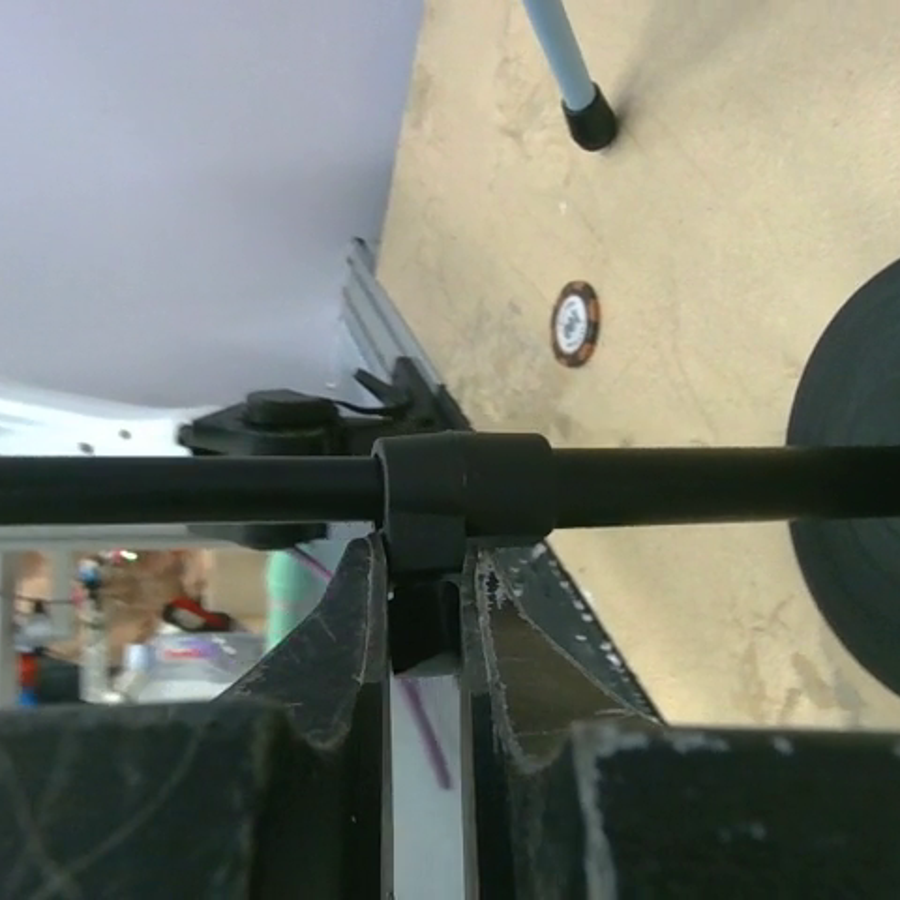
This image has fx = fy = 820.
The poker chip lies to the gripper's right.
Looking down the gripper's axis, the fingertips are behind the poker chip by 22.3 centimeters.
